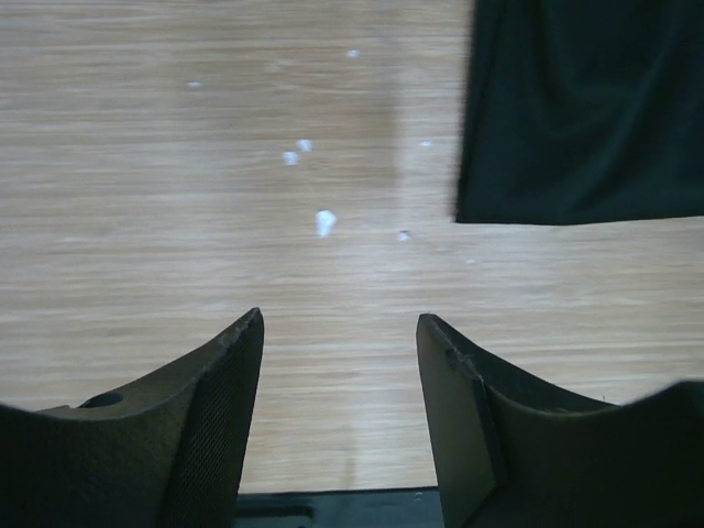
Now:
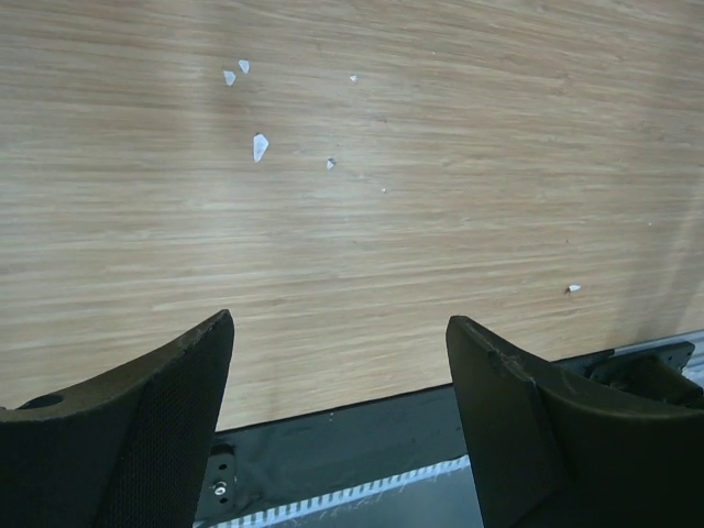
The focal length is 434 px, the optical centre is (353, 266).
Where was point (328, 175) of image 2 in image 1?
[402, 248]
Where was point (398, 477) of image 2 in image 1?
out of view
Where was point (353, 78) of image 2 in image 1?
[427, 144]
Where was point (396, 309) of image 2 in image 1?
hidden
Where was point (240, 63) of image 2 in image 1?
[302, 143]
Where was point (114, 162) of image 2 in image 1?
[192, 242]
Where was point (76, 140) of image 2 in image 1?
[160, 225]
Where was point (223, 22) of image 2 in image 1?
[283, 106]
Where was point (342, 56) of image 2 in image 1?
[412, 123]
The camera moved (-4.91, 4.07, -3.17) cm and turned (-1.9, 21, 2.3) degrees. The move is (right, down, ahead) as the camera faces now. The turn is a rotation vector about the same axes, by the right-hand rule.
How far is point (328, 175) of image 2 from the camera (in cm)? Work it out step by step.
In image 1: (402, 248)
Lens distortion: small
Without the rotation = (402, 248) rotated by (1.9, -21, -2.3) degrees = (239, 234)
Shift in x = 239 - 328 = -89 px
Pixels from centre = 239 - 353 = -114 px
Depth = (focal length * move right - pixels from centre * move ahead) / shift = (434 * (-4.91) - (-114) * (-3.17)) / (-89) = (-2130.94 - 361.38) / (-89) = -2492.32 / (-89) = 28.0 cm
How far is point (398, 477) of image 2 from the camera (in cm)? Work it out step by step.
In image 1: out of view, so can't triangulate
Depth ≈ 45.4 cm
